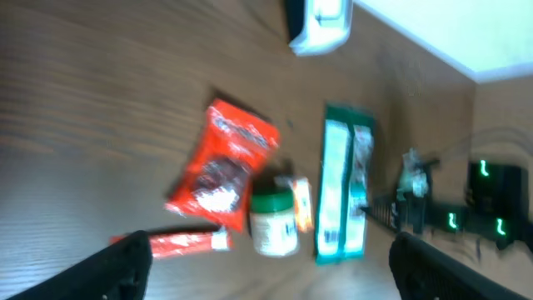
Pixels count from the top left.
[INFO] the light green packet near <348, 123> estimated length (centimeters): 30.6
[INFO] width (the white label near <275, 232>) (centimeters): 6.3
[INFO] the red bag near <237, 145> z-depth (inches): 14.5
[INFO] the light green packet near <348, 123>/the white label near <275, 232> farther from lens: light green packet
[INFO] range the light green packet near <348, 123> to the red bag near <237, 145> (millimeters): 265
